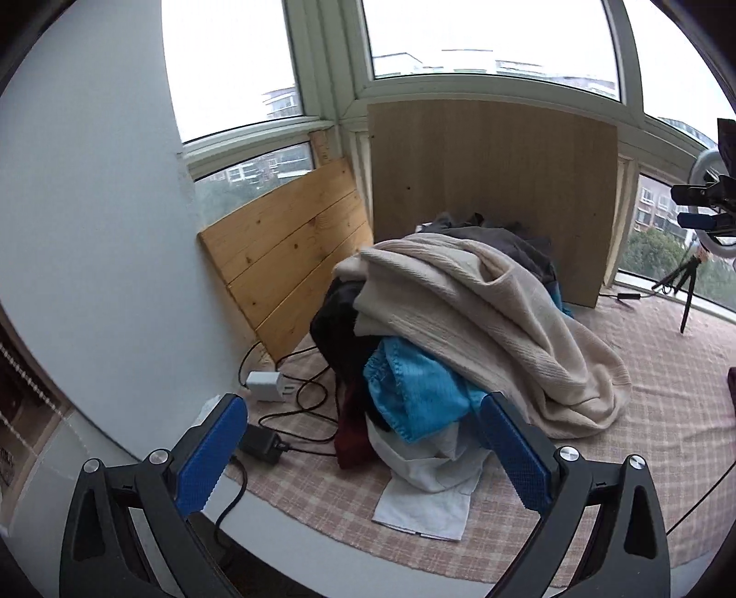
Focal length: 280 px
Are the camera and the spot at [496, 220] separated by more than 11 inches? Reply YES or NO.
YES
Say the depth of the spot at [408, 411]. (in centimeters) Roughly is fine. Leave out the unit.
27
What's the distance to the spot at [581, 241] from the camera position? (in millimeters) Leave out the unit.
443
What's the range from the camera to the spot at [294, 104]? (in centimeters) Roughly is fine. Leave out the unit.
52
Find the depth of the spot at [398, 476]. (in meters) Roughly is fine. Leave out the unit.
0.31
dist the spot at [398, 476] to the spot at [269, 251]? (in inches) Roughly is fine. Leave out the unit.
15
